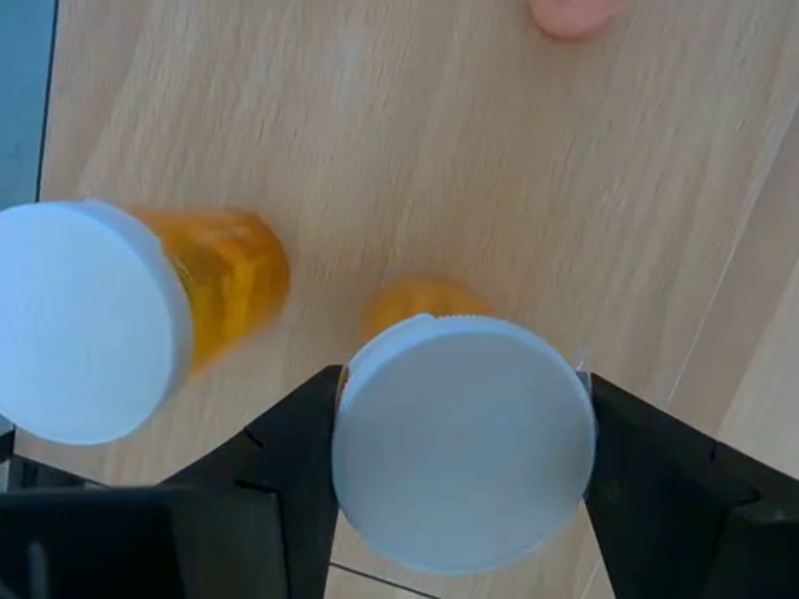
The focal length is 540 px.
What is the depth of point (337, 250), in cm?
15.3
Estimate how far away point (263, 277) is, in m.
0.14
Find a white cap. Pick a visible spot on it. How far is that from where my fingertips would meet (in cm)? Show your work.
Where the fingertips would meet: pixel (469, 399), depth ≈ 11.0 cm
White cap: pixel (69, 316), depth ≈ 9.3 cm
Forward = object depth − fingertip depth = 9.3 − 11.0 = -1.7 cm
Right of the fingertips ≈ -7.1 cm
Down from the fingertips ≈ -1.7 cm
Total distance = √(forward² + right² + down²) = √((-1.7)² + (-7.1)² + (-1.7)²) = 7.5 cm
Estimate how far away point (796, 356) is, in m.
0.19
